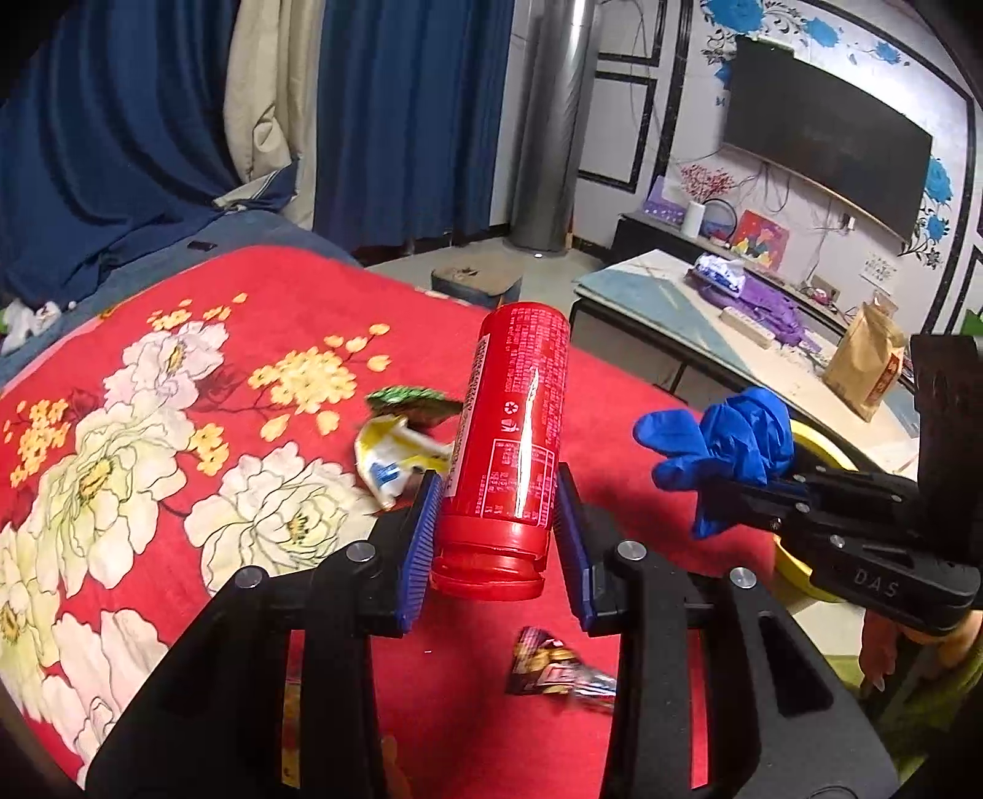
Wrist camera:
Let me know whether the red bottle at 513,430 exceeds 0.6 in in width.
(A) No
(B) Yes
(B)
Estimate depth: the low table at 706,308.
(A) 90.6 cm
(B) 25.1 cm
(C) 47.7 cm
(A)
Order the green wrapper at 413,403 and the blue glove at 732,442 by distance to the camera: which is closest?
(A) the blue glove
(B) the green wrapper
(A)
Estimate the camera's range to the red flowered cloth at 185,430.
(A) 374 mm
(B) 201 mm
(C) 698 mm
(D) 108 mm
(B)
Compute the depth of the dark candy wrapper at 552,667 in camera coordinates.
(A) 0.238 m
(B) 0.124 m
(B)
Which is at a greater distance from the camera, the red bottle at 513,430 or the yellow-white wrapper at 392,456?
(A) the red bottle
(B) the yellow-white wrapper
(B)
